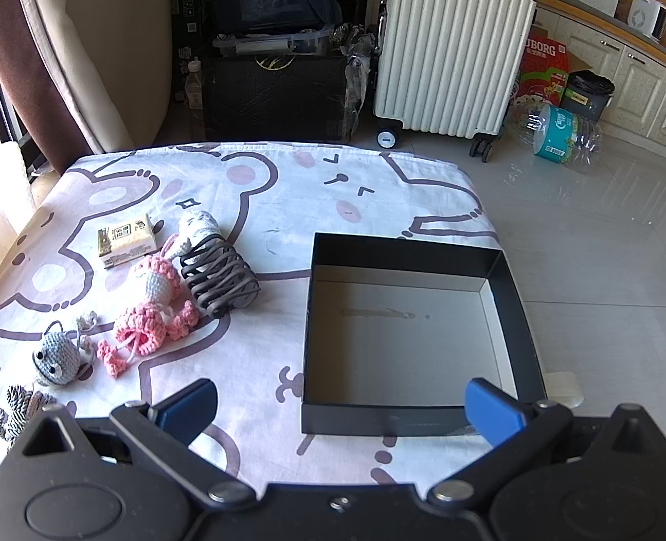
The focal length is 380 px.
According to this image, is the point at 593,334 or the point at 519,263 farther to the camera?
the point at 519,263

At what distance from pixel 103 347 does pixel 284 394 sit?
18.8 centimetres

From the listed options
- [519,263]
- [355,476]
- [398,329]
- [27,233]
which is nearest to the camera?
[355,476]

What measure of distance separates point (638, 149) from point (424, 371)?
5.820 feet

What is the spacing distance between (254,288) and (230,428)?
130 millimetres

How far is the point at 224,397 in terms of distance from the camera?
0.321m

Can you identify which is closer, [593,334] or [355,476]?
[355,476]

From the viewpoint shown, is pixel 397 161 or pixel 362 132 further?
pixel 362 132

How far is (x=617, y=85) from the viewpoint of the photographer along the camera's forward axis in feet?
3.790

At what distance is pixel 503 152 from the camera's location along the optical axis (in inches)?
40.29

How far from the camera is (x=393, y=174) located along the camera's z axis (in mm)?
571

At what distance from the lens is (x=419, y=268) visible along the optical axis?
1.310 ft

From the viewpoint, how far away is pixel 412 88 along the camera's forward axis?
85.7cm

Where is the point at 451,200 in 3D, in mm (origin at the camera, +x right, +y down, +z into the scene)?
(175, -104, 543)

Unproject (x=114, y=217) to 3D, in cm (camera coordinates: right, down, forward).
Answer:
(-31.2, -7.9, 48.2)

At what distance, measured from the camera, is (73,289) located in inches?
15.34

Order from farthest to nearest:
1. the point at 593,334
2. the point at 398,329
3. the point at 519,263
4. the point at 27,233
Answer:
the point at 519,263
the point at 593,334
the point at 27,233
the point at 398,329

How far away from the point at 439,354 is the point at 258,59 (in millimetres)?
751

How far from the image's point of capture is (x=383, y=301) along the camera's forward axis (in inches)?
15.86

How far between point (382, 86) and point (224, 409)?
0.823m

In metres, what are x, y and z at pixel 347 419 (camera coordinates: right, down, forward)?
(0.010, 0.112, 0.274)

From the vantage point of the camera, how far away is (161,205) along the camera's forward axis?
495 millimetres

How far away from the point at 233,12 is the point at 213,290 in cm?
80.8
